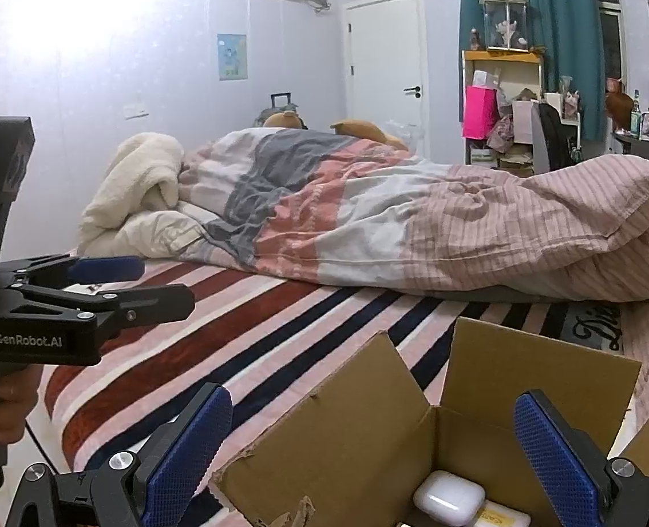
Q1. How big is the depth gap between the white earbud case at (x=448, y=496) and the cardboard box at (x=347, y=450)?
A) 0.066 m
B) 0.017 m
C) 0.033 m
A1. C)

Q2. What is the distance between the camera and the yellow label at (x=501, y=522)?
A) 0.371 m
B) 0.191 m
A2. B)

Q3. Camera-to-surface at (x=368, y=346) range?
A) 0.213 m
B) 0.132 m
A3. A)

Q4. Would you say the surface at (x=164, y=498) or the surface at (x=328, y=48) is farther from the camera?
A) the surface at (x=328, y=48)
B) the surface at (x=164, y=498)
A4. A)

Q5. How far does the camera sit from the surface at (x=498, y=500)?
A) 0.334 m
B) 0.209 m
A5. B)

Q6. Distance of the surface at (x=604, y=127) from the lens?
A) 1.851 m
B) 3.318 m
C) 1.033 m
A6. A)

